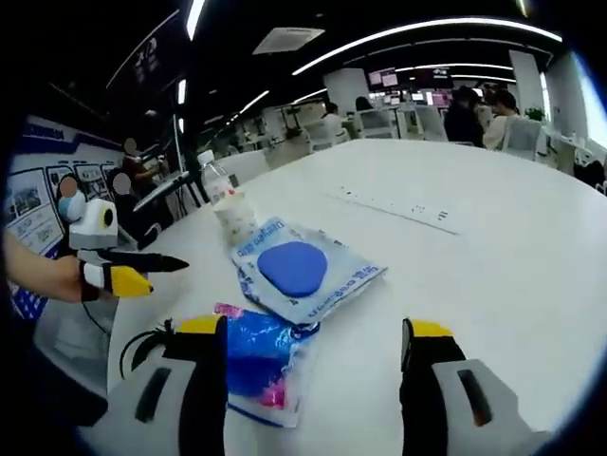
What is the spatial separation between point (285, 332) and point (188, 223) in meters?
0.564

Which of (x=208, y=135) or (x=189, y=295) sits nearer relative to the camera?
(x=189, y=295)

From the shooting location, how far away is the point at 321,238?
27.2cm

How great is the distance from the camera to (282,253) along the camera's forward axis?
27.0 cm

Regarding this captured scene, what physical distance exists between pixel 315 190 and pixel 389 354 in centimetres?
40.0

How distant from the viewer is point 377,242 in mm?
256

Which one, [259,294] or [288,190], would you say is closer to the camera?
[259,294]

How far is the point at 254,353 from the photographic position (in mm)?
144

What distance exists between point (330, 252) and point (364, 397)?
6.71 inches

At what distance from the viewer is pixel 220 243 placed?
37.5 centimetres

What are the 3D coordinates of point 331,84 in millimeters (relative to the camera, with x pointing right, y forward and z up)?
(501, 4165, 3840)

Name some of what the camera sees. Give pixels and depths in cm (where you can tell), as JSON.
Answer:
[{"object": "wipes pack", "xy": [302, 271], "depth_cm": 23.1}, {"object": "blue-and-pink packet", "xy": [258, 360], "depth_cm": 13.9}, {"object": "white power strip", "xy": [398, 209], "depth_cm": 30.7}, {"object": "cable", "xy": [127, 347]}, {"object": "paper cup", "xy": [235, 218], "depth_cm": 30.3}]

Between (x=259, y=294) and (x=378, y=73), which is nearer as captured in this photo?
(x=259, y=294)

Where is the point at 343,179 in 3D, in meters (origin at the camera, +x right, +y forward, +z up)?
(0.080, 0.494, 0.134)

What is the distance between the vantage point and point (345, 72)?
3982 millimetres

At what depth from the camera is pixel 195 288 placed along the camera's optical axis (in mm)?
270

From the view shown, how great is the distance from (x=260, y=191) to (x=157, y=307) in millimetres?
447

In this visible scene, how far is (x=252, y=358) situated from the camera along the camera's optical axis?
0.140 m
